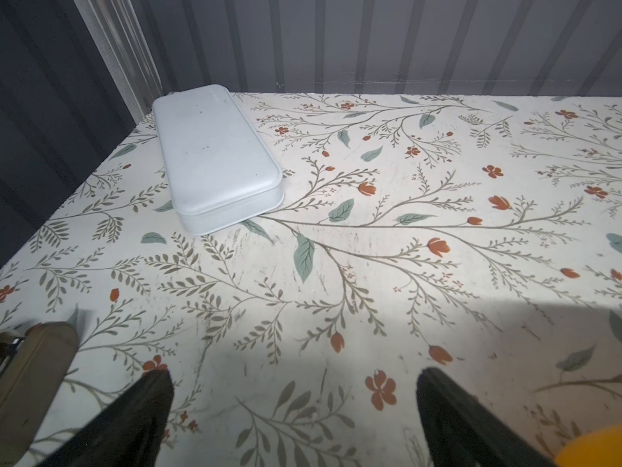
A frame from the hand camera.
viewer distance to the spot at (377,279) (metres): 0.179
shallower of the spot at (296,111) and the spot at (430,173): spot at (430,173)
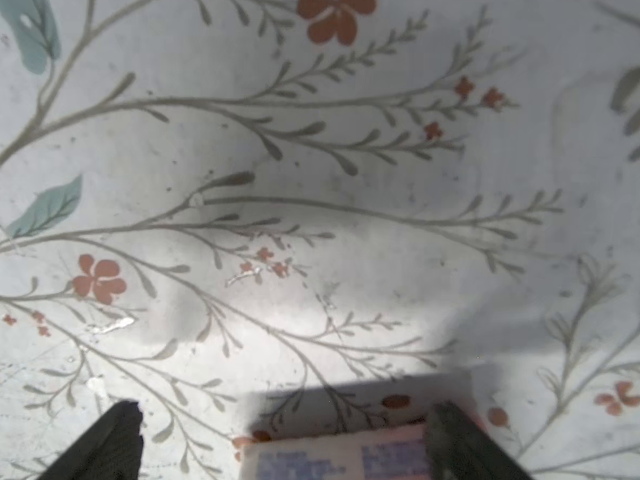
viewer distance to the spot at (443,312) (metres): 0.111
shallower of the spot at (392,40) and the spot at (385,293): spot at (392,40)
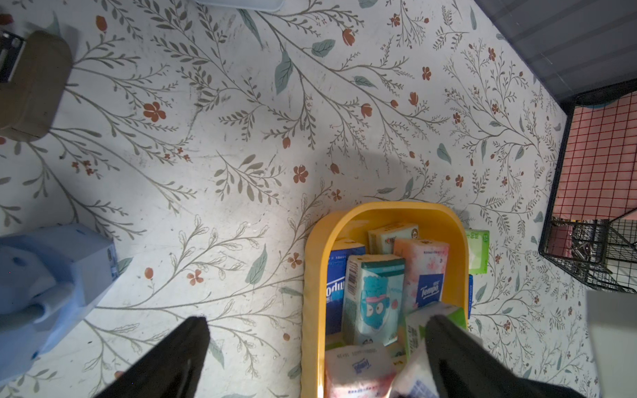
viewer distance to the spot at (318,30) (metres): 0.230
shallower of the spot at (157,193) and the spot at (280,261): spot at (157,193)
